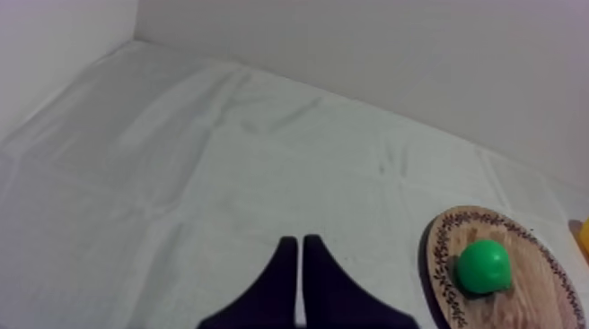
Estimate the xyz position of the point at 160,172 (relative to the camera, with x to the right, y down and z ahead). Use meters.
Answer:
(-0.157, 0.009, 0.387)

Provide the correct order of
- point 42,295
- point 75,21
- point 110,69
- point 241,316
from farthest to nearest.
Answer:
point 110,69 > point 75,21 > point 42,295 > point 241,316

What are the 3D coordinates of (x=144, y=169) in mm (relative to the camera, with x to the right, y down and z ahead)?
(-177, 6, 383)

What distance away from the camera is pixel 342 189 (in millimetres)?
445

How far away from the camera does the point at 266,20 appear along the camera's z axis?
615 mm

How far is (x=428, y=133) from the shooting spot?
2.126 ft

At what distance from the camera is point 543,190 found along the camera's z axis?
621mm

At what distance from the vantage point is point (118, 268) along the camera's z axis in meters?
0.28

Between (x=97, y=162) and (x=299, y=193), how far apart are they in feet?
0.82

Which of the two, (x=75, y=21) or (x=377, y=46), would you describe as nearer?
(x=75, y=21)

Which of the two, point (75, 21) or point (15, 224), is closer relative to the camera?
point (15, 224)

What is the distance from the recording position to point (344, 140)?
540 millimetres

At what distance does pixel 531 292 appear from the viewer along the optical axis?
35.8 centimetres

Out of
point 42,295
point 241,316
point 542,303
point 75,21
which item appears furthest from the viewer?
point 75,21

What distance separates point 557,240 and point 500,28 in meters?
0.41

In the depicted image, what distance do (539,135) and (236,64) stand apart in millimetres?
688

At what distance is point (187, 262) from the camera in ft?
1.00

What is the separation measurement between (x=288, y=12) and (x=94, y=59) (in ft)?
1.22

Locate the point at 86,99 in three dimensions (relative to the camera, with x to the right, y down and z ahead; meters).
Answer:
(-0.316, -0.101, 0.453)

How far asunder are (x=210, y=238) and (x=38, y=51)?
376mm

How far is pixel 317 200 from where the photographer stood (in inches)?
16.35

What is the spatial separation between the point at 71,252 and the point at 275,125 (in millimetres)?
342

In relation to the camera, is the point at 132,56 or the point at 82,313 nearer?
the point at 82,313
